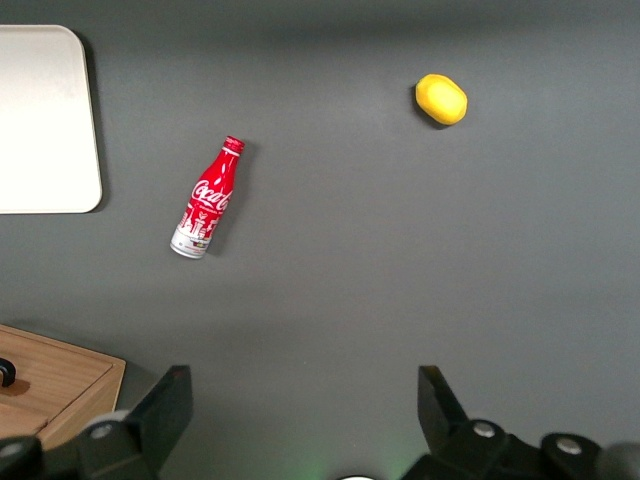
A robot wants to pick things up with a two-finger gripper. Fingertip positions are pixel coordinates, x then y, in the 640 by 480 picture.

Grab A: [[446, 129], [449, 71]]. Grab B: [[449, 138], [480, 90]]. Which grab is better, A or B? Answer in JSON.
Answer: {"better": "A", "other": "slips"}

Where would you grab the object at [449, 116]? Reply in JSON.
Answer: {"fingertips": [[423, 120], [457, 78]]}

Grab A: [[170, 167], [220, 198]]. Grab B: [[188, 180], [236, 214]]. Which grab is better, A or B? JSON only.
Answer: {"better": "B", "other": "finger_hits_object"}

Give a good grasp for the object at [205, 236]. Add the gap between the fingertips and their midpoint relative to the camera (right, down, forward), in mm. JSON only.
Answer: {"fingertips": [[190, 187], [232, 210]], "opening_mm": 70, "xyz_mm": [-167, -61, 570]}

